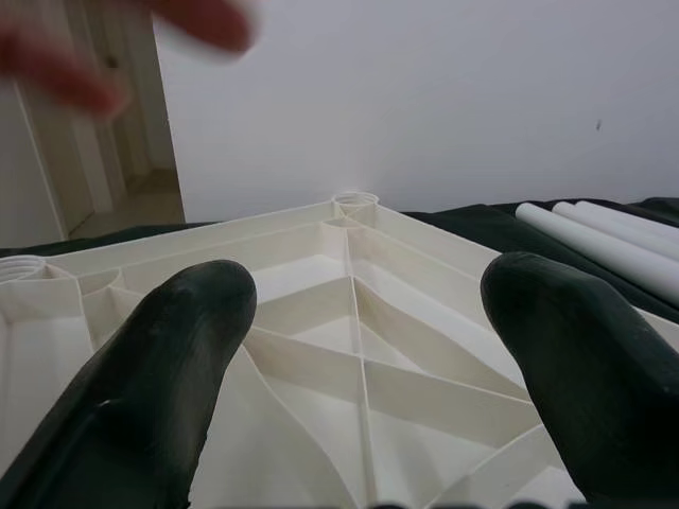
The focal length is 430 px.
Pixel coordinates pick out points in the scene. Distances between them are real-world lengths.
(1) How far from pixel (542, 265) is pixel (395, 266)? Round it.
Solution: Looks like 29 centimeters.
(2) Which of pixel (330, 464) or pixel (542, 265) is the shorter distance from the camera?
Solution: Closer: pixel (542, 265)
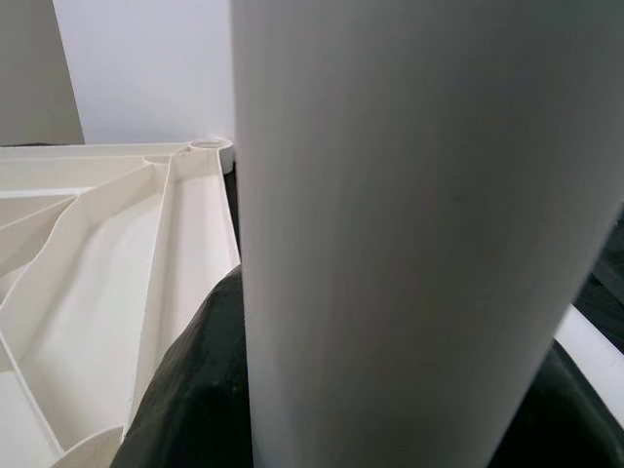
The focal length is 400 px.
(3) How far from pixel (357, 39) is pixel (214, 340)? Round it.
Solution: Looks like 5 centimeters.
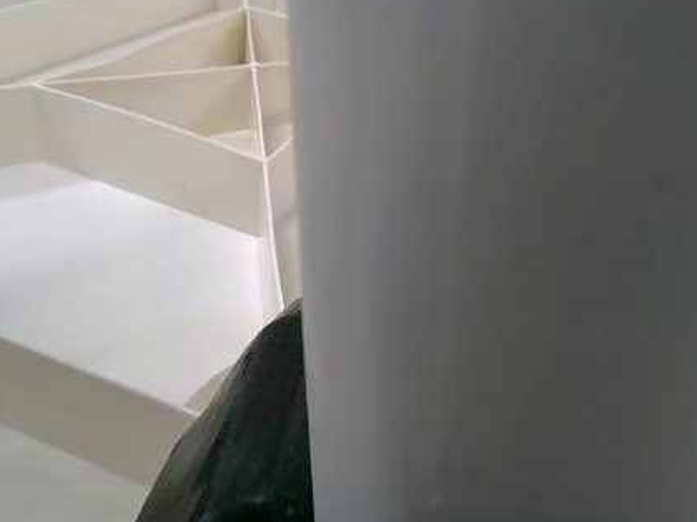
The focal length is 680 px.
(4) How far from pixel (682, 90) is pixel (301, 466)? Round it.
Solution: Looks like 4 centimeters.
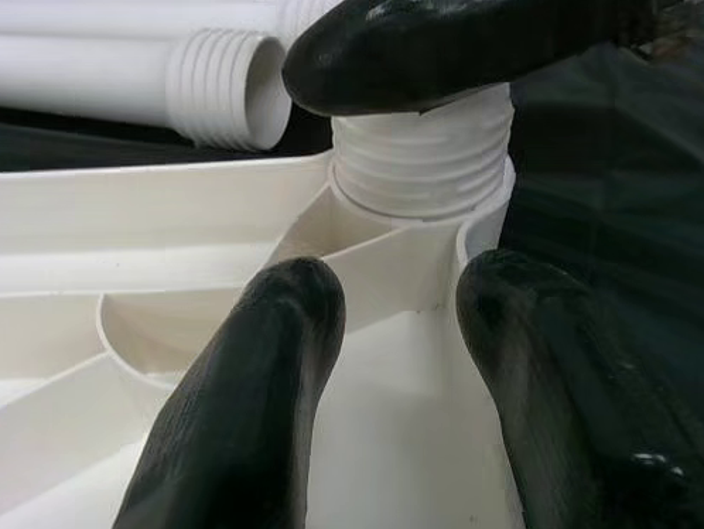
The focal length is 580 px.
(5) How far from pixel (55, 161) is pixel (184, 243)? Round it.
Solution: Looks like 7 centimeters.
